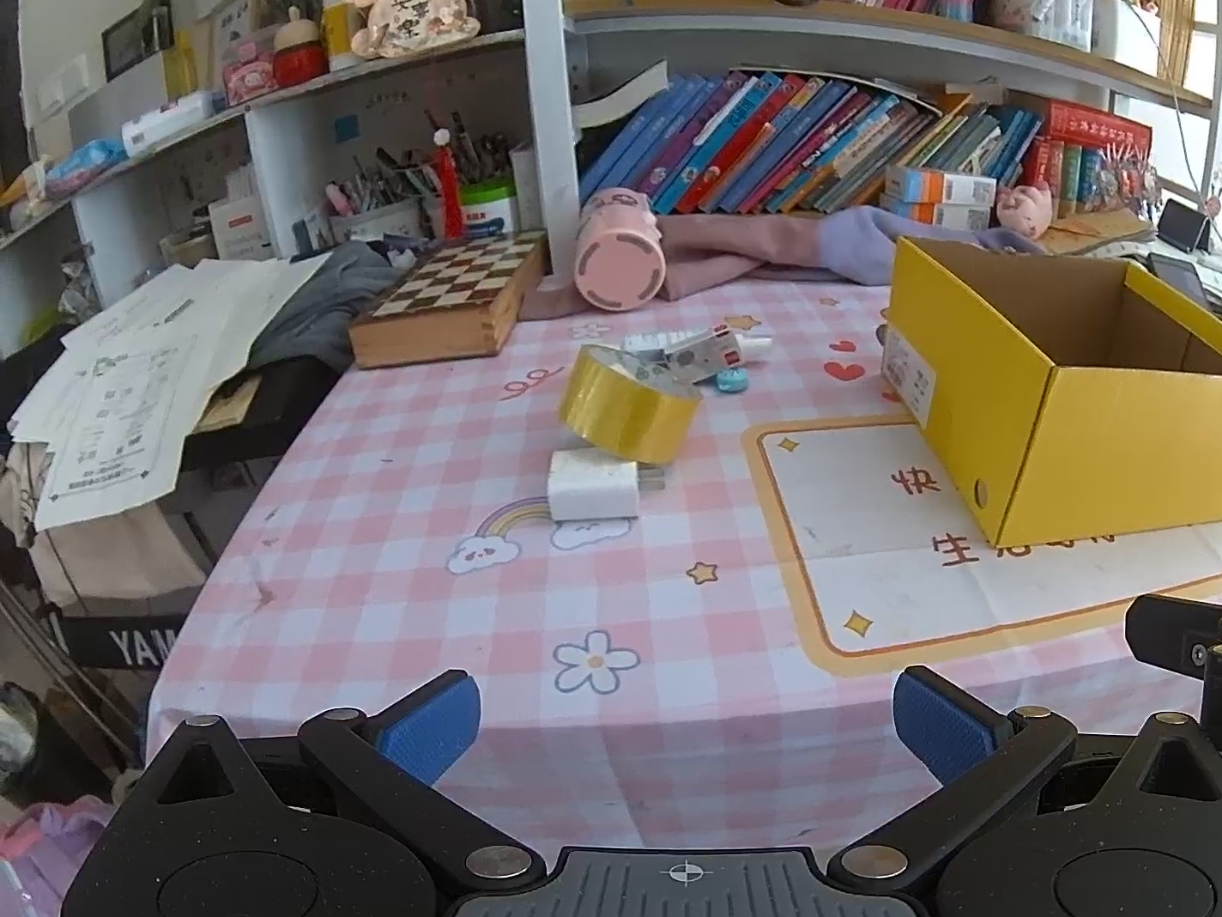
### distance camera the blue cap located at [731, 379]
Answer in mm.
462 mm.

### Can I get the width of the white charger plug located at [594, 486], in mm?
38 mm.

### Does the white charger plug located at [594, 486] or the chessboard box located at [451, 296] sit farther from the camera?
The chessboard box.

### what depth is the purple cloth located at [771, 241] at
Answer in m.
0.633 m.

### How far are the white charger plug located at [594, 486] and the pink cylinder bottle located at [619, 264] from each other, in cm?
30.1 cm.

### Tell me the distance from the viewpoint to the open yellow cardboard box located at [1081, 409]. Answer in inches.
10.5 in.

